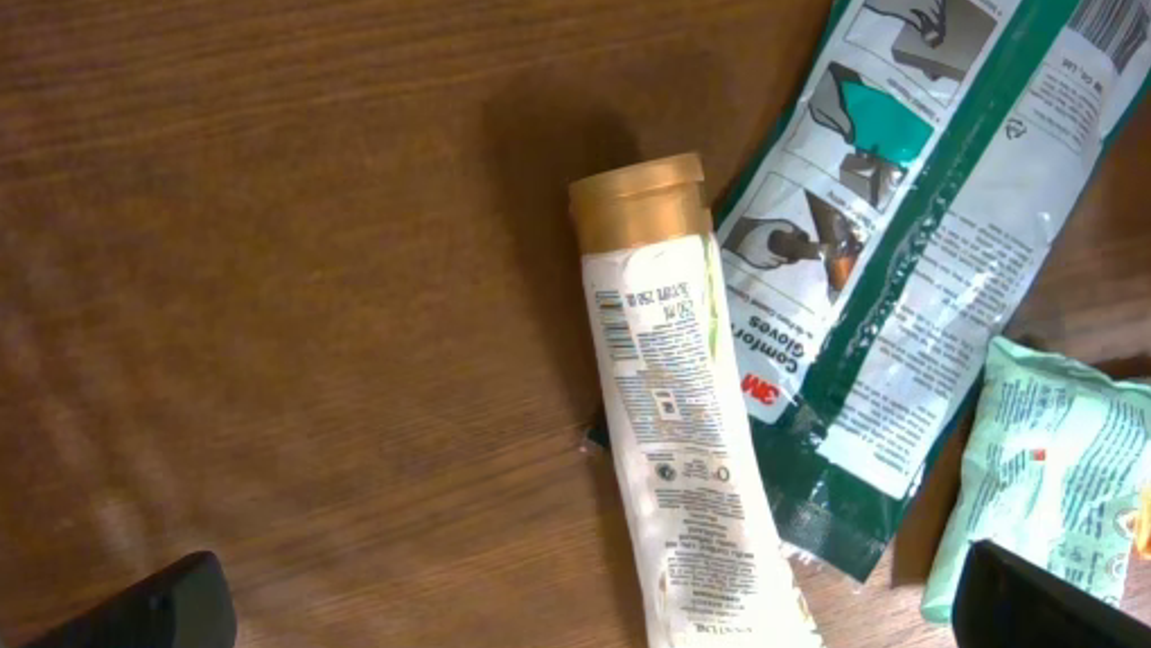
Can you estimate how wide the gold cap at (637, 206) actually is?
1 inch.
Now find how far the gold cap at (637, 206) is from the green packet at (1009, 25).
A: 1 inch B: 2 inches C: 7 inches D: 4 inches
C
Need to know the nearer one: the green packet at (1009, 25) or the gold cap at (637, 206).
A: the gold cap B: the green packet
A
